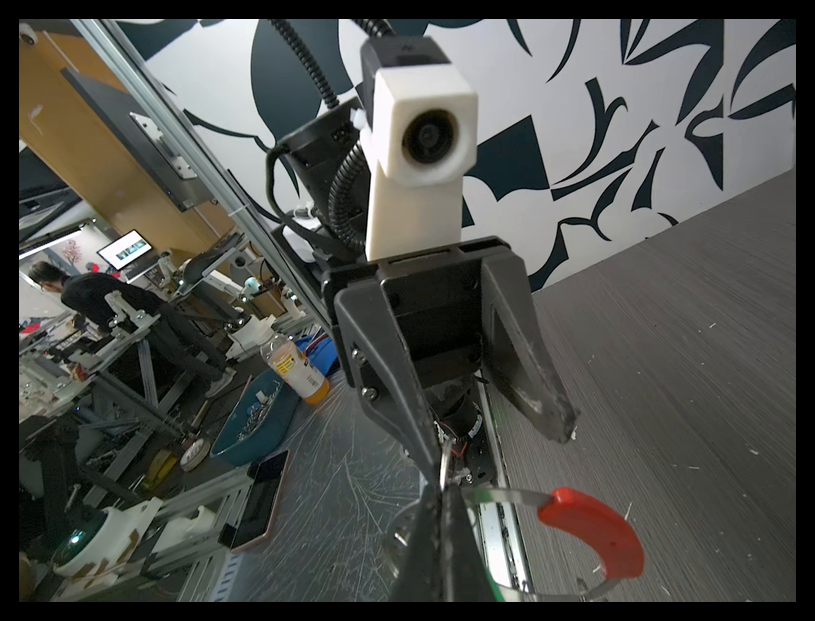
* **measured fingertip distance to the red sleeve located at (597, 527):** 5.7 cm
